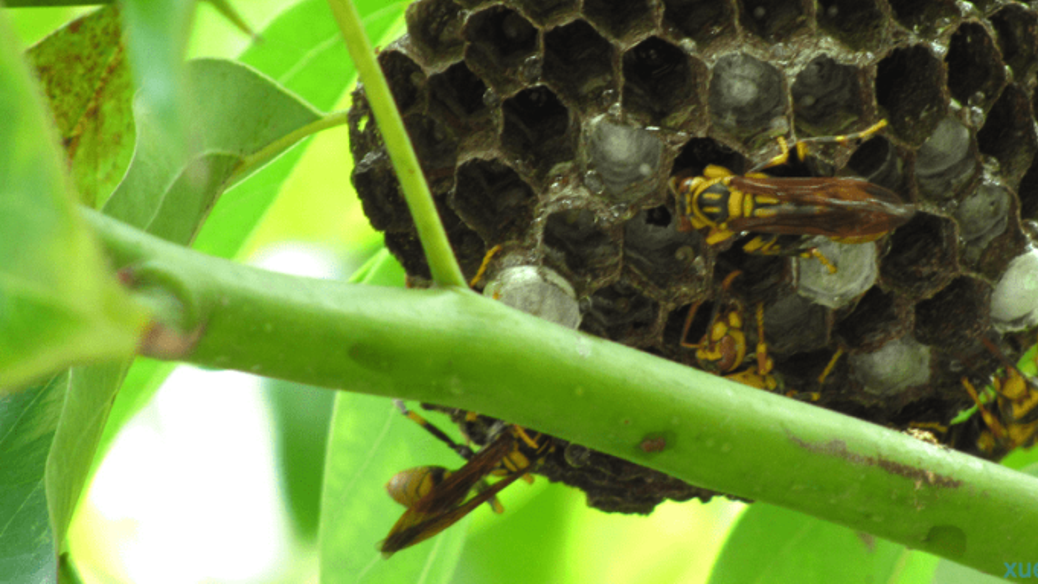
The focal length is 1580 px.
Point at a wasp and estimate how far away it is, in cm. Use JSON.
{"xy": [787, 203], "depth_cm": 10.9}
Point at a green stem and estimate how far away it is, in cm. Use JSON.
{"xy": [375, 93], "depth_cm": 9.0}
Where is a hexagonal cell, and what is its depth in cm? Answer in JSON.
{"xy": [912, 92], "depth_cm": 11.3}
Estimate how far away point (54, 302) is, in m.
0.069
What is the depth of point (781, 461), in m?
0.094
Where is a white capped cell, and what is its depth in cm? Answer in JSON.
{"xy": [537, 293], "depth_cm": 10.8}
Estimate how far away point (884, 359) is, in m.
0.118
